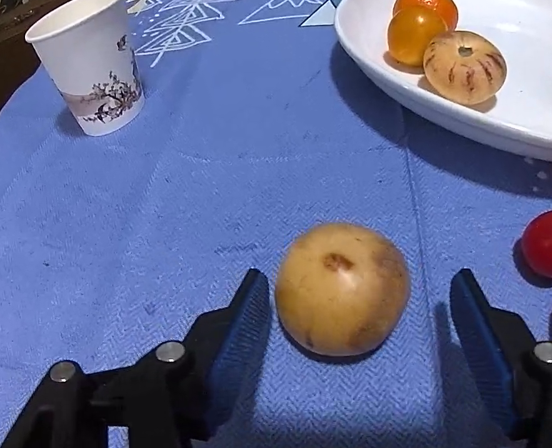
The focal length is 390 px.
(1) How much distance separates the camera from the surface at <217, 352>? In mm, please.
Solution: 84
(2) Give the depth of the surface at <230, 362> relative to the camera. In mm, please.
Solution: 87
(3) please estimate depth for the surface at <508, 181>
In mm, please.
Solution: 160
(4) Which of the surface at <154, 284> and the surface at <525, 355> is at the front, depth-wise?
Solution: surface at <525, 355>
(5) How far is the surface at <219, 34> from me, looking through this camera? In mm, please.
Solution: 309
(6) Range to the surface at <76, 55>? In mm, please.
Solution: 192
